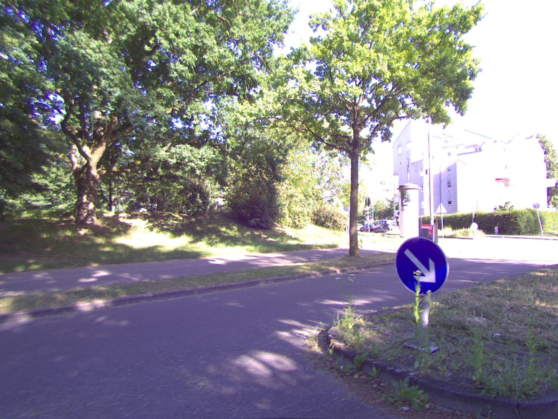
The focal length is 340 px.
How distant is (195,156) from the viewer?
600 inches

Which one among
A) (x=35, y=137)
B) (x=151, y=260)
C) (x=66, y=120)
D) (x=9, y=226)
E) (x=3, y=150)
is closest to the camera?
(x=3, y=150)

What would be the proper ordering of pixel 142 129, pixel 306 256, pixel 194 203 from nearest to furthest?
pixel 142 129 < pixel 306 256 < pixel 194 203

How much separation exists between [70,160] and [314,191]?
20.9m

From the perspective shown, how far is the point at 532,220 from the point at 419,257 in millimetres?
43351

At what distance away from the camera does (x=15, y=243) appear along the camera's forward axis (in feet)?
48.4

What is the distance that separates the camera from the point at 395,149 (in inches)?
2695

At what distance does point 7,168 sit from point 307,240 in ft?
48.7

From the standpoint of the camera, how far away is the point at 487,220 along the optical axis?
40407mm

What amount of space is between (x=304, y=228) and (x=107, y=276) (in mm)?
18732

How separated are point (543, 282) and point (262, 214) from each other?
58.2 feet

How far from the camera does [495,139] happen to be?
176 ft

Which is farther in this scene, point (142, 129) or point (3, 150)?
point (142, 129)

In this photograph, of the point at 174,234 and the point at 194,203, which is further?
the point at 194,203

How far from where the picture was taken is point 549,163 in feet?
246

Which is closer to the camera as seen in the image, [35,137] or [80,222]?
[35,137]

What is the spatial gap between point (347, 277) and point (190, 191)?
16.4 m

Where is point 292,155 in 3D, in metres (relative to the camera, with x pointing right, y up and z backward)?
(1.02, 3.94, -26.23)

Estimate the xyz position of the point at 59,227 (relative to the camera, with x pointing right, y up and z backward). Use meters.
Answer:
(-11.23, -0.88, -17.78)

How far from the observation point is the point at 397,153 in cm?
6769

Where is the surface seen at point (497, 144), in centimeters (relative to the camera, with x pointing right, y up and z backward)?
(3606, 1026, -5586)

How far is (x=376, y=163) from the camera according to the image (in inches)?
1611

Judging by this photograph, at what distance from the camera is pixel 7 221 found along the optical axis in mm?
19778
